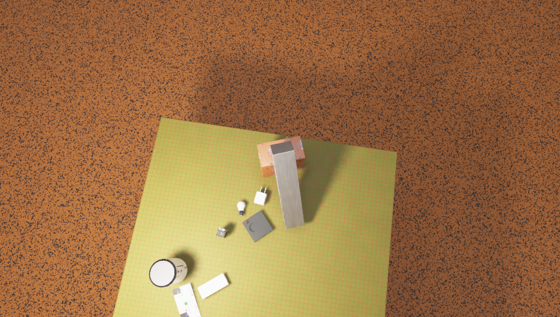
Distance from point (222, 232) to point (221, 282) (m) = 0.134 metres
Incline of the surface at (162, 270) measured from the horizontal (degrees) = 0°
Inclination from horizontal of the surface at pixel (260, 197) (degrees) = 1°
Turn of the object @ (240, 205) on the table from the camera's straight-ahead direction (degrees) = 3°
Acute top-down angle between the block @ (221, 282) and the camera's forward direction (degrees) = 57°
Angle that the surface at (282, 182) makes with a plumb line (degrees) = 41°
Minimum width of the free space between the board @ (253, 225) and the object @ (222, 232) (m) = 0.045 metres
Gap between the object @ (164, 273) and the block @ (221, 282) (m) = 0.045 metres
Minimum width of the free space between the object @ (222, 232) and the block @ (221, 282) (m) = 0.092 metres
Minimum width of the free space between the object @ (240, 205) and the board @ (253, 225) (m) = 0.014 metres
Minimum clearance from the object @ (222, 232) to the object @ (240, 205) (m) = 0.050 metres
